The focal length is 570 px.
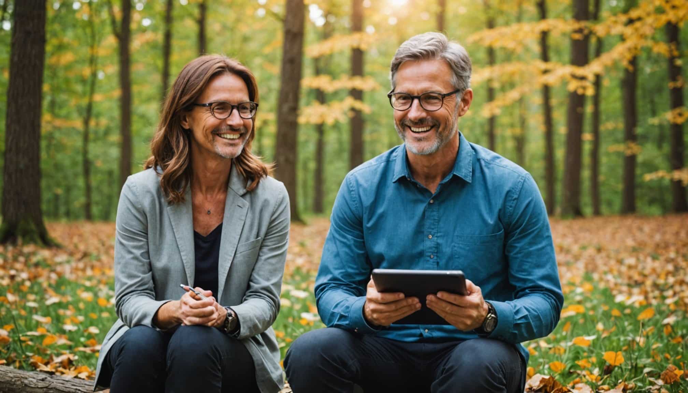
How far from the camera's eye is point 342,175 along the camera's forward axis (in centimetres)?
3284

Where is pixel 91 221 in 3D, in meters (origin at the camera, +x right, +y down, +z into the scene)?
(-7.70, 0.77, 17.56)

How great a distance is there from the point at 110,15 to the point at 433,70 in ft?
52.7

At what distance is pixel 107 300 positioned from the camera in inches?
200

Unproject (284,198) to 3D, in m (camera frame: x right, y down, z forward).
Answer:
(-0.31, 0.01, 3.02)

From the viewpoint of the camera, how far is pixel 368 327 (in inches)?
93.7

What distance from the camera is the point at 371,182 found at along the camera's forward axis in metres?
2.71

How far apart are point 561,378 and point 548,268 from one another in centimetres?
115

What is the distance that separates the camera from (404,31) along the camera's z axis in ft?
70.0

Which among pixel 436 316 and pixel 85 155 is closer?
pixel 436 316

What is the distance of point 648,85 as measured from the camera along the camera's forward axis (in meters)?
22.6

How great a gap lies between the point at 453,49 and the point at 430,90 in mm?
210

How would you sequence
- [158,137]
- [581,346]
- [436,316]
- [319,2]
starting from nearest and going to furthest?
[436,316], [158,137], [581,346], [319,2]

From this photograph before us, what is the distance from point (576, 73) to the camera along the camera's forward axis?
1162cm

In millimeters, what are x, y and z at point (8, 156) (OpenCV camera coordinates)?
(-4423, -533, 7574)

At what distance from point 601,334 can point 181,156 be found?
10.0 feet

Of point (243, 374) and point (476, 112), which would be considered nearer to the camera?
point (243, 374)

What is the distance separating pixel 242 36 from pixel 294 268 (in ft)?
54.0

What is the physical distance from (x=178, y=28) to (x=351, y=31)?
24.1 ft

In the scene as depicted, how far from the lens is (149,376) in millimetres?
2357

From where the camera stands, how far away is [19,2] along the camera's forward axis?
7.34 meters

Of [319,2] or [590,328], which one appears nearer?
[590,328]

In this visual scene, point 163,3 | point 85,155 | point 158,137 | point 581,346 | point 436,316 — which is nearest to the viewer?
point 436,316
